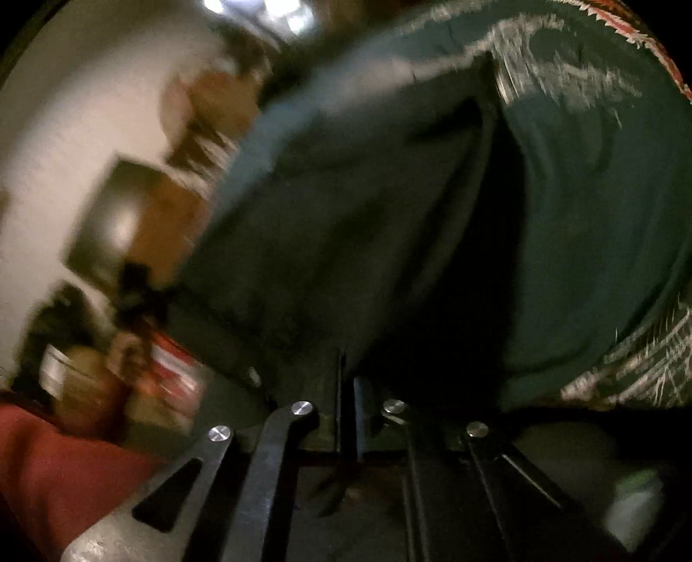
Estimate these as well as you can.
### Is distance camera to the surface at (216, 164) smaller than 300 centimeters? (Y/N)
Y.

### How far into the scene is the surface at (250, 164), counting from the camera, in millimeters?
611 millimeters.

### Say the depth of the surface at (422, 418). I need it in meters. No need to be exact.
0.08 meters.

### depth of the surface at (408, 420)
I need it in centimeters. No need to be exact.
8 centimeters.

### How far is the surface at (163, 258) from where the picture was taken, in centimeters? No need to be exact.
122 centimeters.

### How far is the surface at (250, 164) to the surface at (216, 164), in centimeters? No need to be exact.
134 centimeters.

